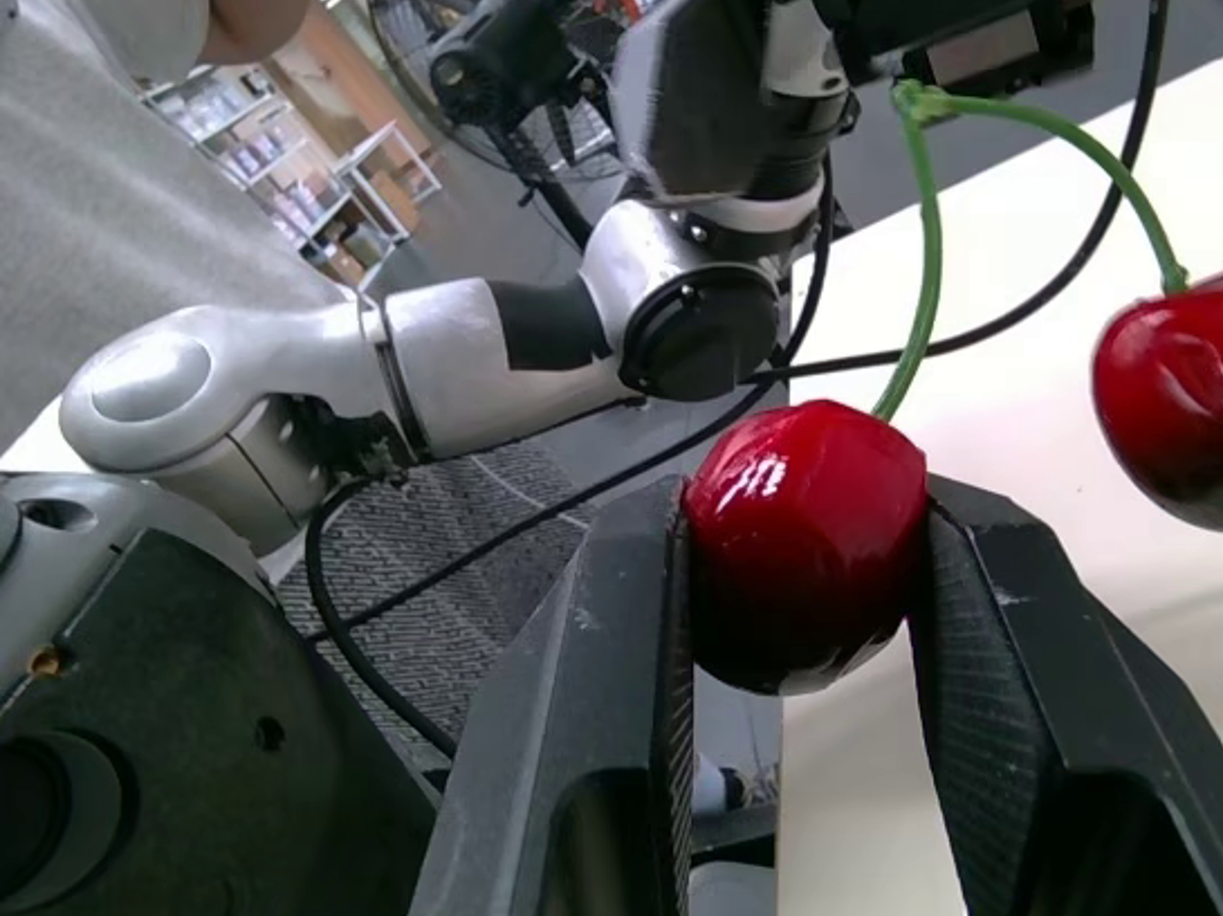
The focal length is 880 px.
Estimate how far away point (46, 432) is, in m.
0.283
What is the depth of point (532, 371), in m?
0.327
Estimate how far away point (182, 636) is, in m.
0.246
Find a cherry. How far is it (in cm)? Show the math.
Pixel: (804, 506)
Edges: (805, 405), (805, 690)
Apparent size = 690 - 405 = 285 px
True size: about 2.9 cm
Depth = focal length * true size / apparent size = 880 * 2.9 / 285 = 9.0 cm
